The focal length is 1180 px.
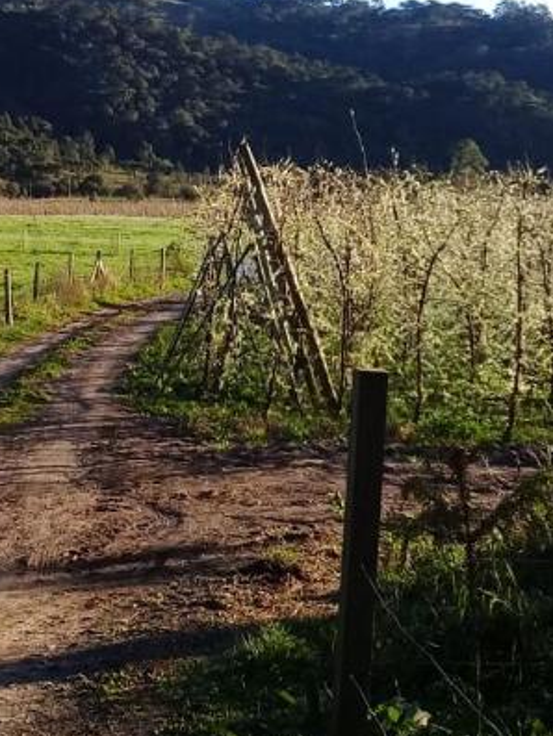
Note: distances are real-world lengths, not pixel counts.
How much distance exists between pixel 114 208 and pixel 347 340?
51.4 metres

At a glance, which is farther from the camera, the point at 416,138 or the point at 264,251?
the point at 416,138

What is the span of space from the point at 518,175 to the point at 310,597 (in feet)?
53.0

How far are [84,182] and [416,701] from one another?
7084 centimetres

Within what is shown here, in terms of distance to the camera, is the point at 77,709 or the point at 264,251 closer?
the point at 77,709

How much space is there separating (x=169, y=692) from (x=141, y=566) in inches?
98.1

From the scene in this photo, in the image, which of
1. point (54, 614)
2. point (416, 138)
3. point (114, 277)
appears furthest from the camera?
point (416, 138)

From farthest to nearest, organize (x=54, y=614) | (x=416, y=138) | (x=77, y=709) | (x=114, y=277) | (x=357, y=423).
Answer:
(x=416, y=138) > (x=114, y=277) > (x=54, y=614) > (x=77, y=709) > (x=357, y=423)

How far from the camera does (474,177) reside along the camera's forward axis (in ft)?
80.9

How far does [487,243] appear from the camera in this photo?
1693 centimetres

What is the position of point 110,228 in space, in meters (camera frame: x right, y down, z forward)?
(-7.95, -6.70, 56.61)

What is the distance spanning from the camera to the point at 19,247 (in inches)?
1705

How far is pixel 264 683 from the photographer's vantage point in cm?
604

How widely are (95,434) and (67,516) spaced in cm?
371

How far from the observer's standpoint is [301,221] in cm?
1766

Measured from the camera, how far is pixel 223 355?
16200mm

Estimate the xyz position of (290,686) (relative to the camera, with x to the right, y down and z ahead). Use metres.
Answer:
(0.07, 1.52, 5.94)

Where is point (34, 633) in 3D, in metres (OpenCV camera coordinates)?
(-1.39, 1.51, 7.13)

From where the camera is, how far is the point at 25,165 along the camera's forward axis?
77563 mm

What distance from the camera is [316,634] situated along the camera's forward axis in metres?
6.58

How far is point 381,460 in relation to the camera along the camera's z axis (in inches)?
182

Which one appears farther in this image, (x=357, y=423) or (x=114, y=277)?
(x=114, y=277)

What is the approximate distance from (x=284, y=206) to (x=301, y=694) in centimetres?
1232
